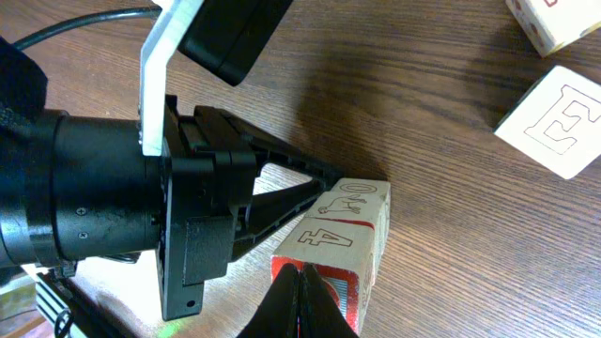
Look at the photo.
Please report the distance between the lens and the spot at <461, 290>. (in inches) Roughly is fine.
6 inches

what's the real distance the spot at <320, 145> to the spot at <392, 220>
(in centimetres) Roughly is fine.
6 centimetres

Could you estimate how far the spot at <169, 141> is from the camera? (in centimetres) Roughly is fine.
10 centimetres

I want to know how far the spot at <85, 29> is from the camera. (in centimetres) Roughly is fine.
31 centimetres

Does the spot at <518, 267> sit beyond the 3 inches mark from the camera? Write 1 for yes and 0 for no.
1

